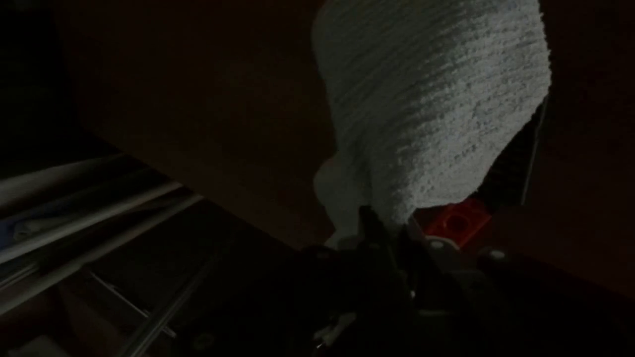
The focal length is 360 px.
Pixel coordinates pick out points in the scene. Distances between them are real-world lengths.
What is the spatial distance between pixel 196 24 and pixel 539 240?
0.483 metres

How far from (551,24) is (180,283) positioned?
90.3 centimetres

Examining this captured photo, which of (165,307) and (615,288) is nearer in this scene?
(615,288)

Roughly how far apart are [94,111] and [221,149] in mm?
316

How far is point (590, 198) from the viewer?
341 mm

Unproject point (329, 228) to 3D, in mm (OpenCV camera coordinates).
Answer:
(15, 71, 529)

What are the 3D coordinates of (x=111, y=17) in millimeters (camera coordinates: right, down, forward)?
(-311, -245, 548)

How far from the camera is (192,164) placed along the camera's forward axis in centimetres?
62.1

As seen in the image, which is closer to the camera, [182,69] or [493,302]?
[493,302]

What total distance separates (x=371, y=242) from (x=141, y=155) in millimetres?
667

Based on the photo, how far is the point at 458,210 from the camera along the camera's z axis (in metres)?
0.392

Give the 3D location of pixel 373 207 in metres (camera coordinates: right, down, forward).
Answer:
(0.024, 0.012, 0.158)

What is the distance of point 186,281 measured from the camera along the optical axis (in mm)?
916

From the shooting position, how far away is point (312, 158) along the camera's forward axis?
484 mm

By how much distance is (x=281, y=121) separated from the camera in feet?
1.577

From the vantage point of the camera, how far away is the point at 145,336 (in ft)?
2.585

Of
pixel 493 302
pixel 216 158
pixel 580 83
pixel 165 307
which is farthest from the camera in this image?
pixel 165 307

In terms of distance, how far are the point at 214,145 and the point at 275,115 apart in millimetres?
141

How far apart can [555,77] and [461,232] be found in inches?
6.88

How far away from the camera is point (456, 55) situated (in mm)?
138

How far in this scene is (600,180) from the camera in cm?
33.1

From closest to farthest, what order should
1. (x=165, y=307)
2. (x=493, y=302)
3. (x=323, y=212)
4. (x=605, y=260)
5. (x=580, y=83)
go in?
(x=493, y=302)
(x=580, y=83)
(x=605, y=260)
(x=323, y=212)
(x=165, y=307)

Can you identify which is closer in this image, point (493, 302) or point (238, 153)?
point (493, 302)
